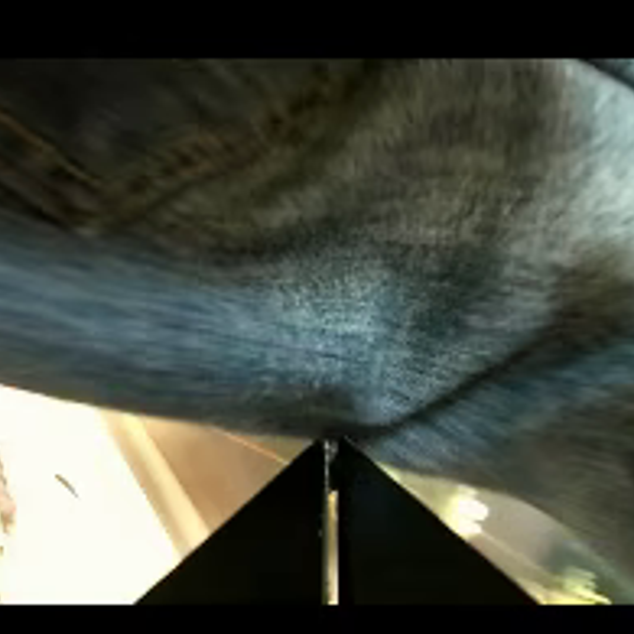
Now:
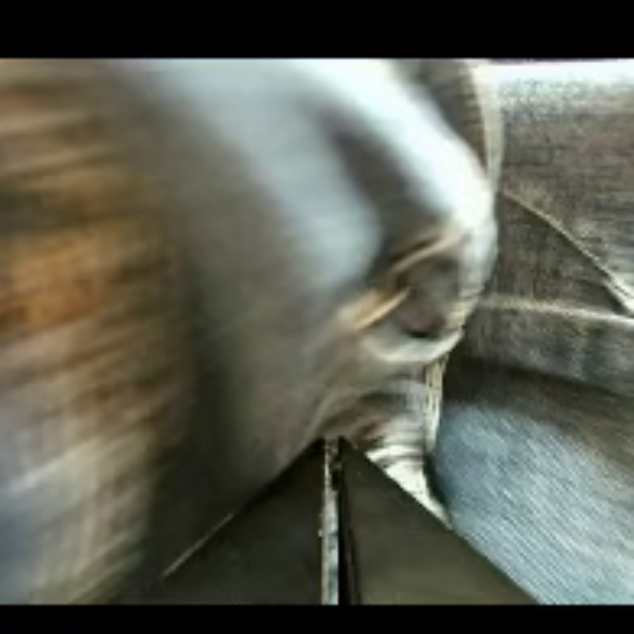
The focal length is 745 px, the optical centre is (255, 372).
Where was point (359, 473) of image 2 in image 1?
on the gripper
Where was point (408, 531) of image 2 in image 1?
on the gripper
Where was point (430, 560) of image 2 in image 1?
on the gripper
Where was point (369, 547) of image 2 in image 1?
on the gripper
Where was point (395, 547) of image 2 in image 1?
on the gripper
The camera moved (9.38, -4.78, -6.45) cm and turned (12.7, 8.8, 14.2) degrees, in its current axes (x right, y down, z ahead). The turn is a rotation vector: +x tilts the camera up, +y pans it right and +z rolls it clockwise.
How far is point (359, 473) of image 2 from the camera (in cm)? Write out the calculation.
Match in image 1: it moves with the camera, so can't triangulate
Estimated depth ≈ 14.2 cm
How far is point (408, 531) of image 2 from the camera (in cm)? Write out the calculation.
Match in image 1: it moves with the camera, so can't triangulate
Estimated depth ≈ 11.6 cm
